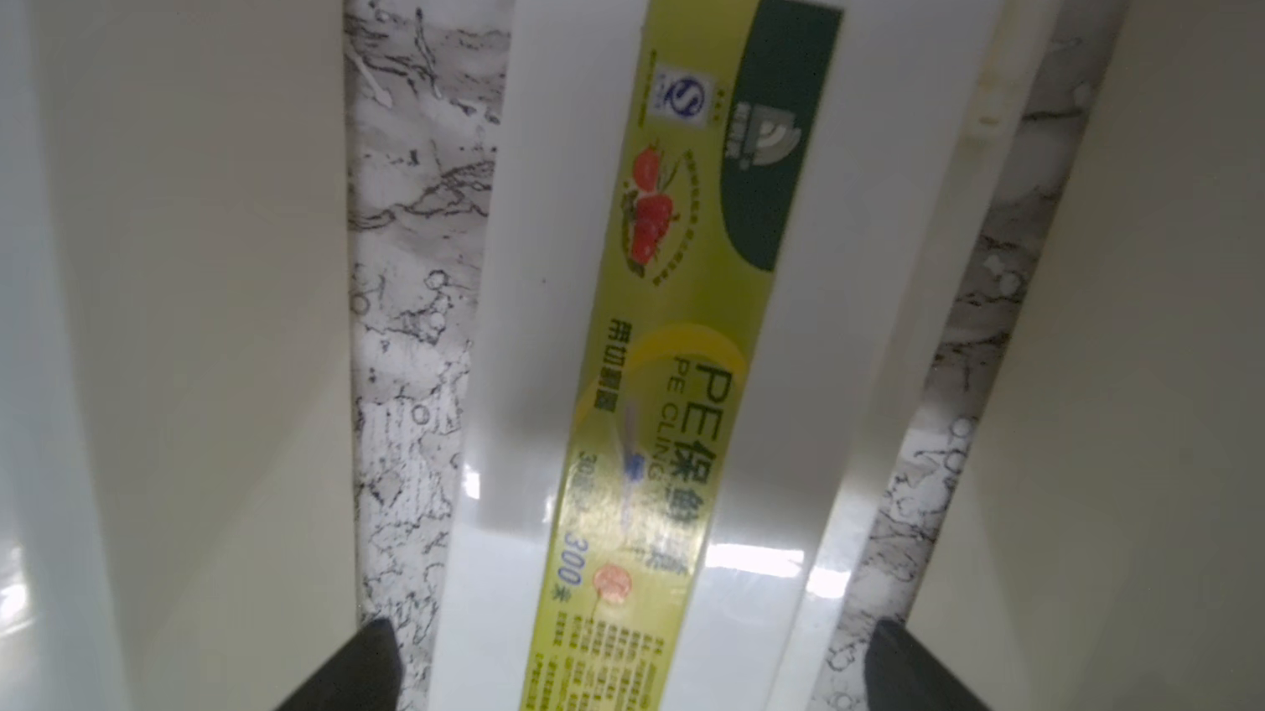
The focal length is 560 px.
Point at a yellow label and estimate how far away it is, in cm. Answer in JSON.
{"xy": [737, 48], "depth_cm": 8.6}
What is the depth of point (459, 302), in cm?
13.7
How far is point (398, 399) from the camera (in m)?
0.15
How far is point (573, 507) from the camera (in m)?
0.11
